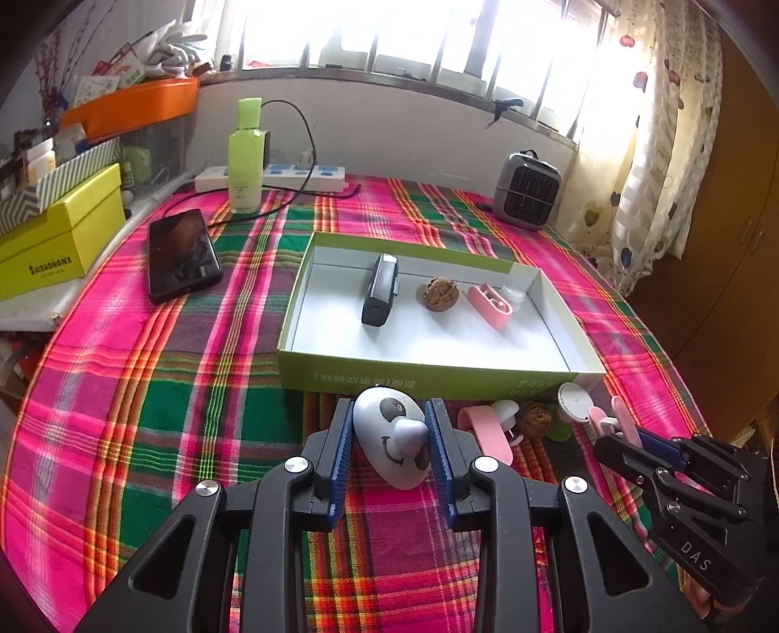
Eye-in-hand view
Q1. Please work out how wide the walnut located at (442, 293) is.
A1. 2.7 centimeters.

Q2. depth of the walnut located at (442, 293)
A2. 24.3 centimeters.

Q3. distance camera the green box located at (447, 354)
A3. 22.4 centimeters.

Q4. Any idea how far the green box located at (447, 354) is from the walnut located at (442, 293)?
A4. 5.3 centimeters.

